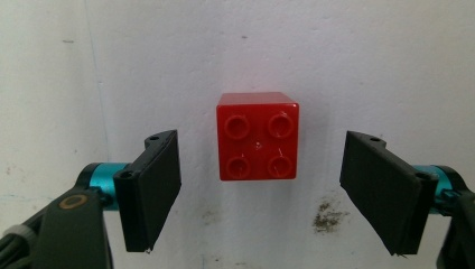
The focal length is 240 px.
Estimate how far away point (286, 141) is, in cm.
9.1
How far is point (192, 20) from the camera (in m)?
0.12
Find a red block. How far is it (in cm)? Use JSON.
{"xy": [257, 136], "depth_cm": 9.1}
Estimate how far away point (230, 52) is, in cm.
12.1
